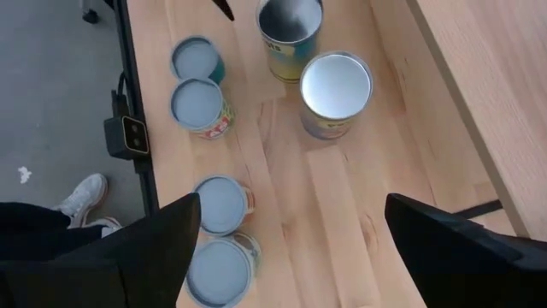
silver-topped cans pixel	(336, 85)
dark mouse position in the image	Not in this picture
